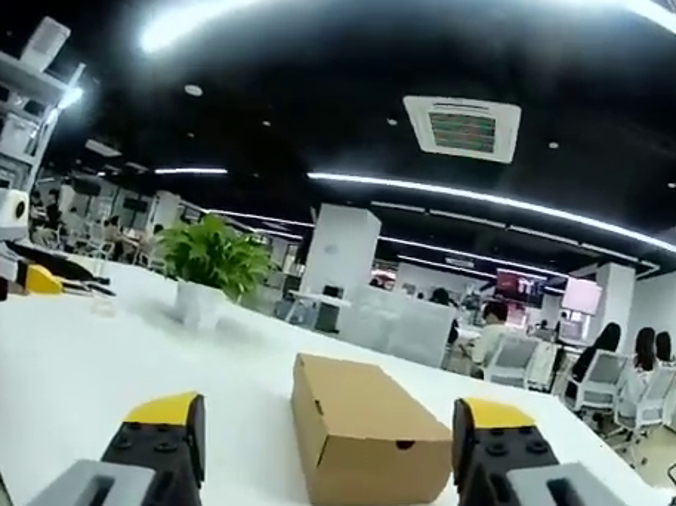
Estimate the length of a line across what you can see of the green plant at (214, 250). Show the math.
Real span: about 17.8 cm
Edges: (203, 284), (224, 224)
Span in the image = sqrt((224 - 203)^2 + (284 - 224)^2) = 64 px
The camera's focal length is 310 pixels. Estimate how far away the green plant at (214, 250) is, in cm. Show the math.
Depth = focal length * real span / span in the image = 310 * 17.8 / 64 = 86.2 cm
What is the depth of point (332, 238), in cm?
562.2
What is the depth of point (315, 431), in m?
0.296
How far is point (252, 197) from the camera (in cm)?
547.7
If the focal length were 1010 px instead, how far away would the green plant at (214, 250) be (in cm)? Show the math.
Depth = focal length * real span / span in the image = 1010 * 17.8 / 64 = 280.9 cm
